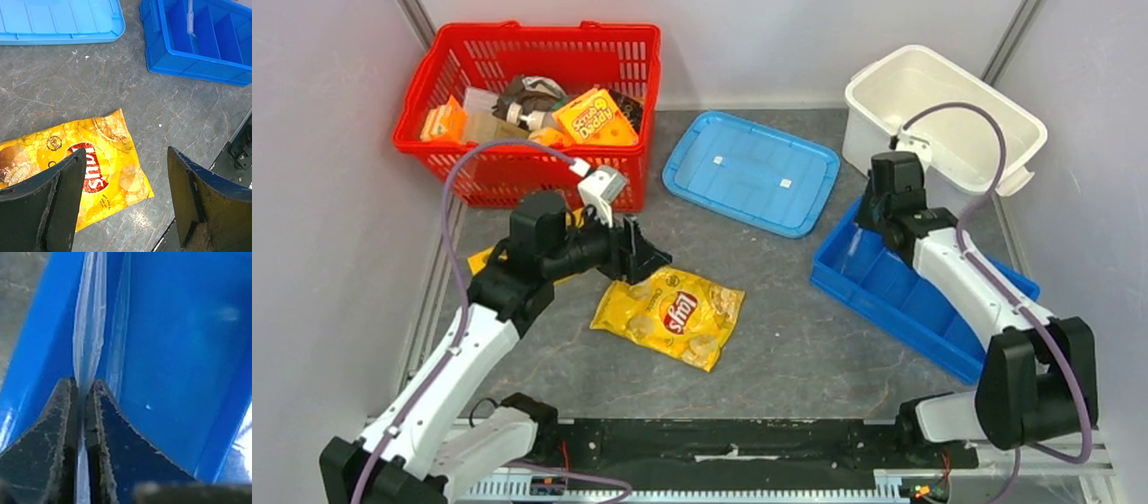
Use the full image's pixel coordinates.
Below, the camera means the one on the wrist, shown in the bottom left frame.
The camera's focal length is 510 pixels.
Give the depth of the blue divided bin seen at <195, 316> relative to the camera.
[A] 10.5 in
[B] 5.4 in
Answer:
A
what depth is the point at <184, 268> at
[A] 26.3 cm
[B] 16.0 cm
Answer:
A
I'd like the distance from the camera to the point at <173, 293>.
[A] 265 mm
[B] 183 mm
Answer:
A
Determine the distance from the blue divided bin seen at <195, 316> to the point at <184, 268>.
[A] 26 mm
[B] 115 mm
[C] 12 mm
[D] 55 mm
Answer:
A
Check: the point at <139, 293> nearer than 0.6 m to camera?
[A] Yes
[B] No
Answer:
A
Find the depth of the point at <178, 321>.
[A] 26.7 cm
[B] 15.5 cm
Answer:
A
